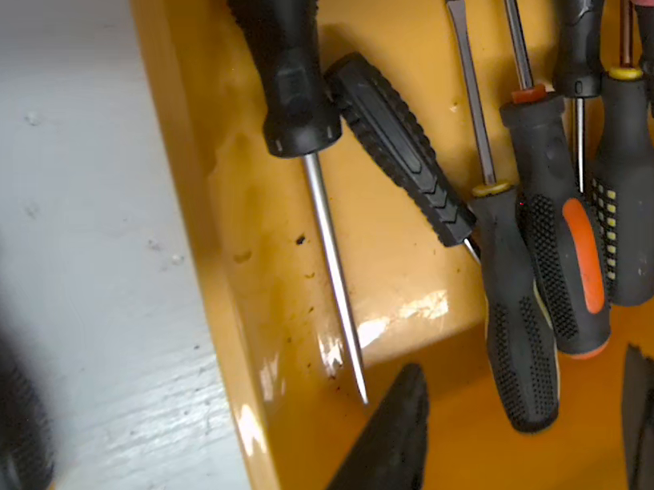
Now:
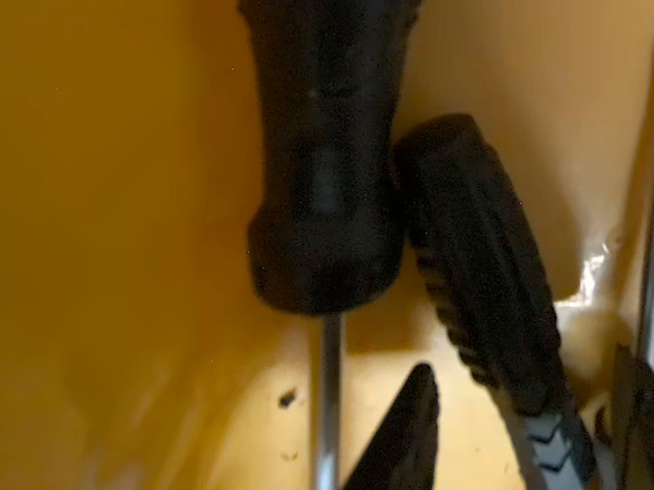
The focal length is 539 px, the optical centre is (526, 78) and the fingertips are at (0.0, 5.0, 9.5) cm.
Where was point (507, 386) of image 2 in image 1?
[412, 178]
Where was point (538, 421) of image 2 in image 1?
[435, 196]
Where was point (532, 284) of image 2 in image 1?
[409, 123]
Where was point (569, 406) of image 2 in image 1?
[452, 188]
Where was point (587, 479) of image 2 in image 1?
[471, 225]
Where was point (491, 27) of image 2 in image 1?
[357, 11]
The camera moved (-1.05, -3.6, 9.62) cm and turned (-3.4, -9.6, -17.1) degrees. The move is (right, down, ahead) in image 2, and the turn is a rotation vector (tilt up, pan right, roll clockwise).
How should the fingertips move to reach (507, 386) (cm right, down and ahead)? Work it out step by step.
Same point in image 1: (412, 178)
Lens distortion: small
With the camera's turn undone = (412, 178) rotated by (3.4, 9.6, 17.1) degrees = (484, 120)
Disparity in y = 120 - 386 = -266 px
Pixels from centre = 120 - 78 = 42 px
Depth = (focal length * move down - pixels from centre * move ahead) / disparity = (539 * (-3.6) - 42 * 9.62) / (-266) = (-1940.4 - 404.04) / (-266) = -2344.44 / (-266) = 8.8 cm
Right of the camera: about -0.3 cm
Down from the camera: about 4.7 cm
Offset = (right, down, depth) - fingertips = (-0.3, 4.7, 8.8) - (0.0, 5.0, 9.5) = (-0.3, -0.3, -0.7) cm
If I closed now, would that point be between the fingertips? yes
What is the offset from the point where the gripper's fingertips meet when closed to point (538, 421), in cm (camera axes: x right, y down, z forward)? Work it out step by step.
Same point in image 1: (435, 196)
Lens distortion: small
With the camera's turn undone = (435, 196) rotated by (3.4, 9.6, 17.1) degrees = (500, 144)
Disparity in y = 144 - 421 = -277 px
Pixels from centre = 144 - 78 = 66 px
Depth = (focal length * move down - pixels from centre * move ahead) / disparity = (539 * (-3.6) - 66 * 9.62) / (-277) = (-1940.4 - 634.92) / (-277) = -2575.32 / (-277) = 9.3 cm
Right of the camera: about 0.2 cm
Down from the camera: about 5.6 cm
Offset = (right, down, depth) - fingertips = (0.2, 5.6, 9.3) - (0.0, 5.0, 9.5) = (0.2, 0.6, -0.2) cm
If I closed now, would that point be between the fingertips? yes
